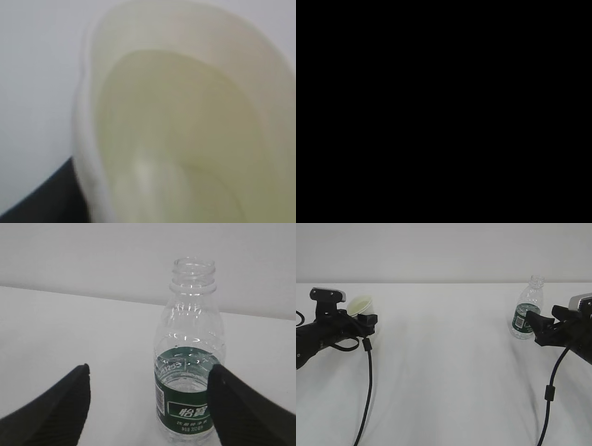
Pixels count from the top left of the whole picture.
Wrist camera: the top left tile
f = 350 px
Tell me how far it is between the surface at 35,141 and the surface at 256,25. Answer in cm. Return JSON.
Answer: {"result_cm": 19.6}
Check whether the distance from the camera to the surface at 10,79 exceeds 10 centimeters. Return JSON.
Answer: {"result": true}
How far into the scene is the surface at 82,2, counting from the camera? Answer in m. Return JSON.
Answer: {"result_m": 0.295}
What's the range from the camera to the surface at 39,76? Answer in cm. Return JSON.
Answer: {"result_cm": 23.5}
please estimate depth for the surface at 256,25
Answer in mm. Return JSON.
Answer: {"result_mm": 285}
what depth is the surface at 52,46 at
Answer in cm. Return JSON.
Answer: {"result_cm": 25.5}
